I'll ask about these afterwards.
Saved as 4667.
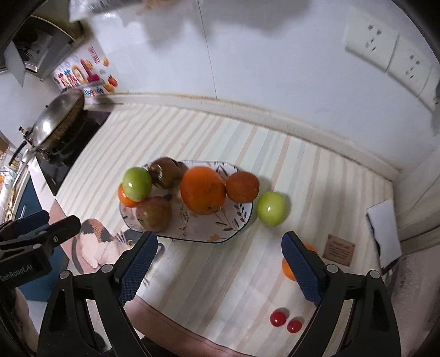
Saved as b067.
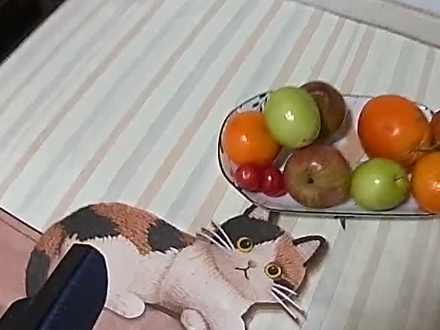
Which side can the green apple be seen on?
right

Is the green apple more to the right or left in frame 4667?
left

